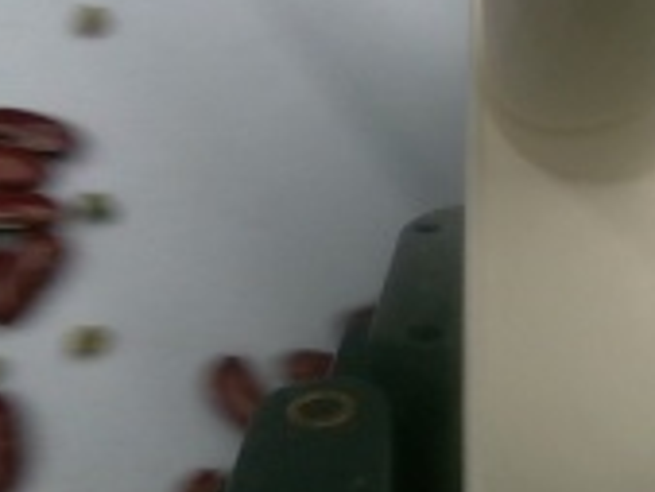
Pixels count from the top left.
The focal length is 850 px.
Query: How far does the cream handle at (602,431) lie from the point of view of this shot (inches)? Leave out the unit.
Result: 2.8
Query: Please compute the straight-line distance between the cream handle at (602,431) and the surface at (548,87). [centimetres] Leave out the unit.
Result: 3.6
